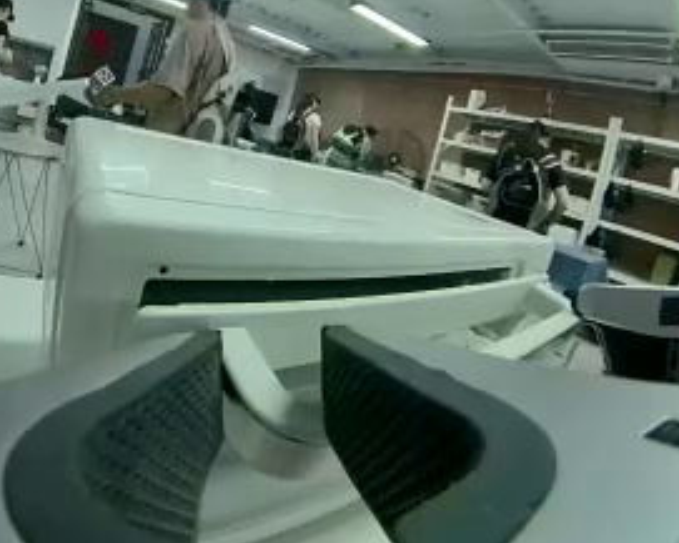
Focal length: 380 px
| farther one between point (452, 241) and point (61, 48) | Point (61, 48). |
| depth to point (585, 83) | 3.49 metres. |
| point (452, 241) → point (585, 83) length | 4.56 metres. |
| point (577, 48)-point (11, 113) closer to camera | Point (11, 113). |
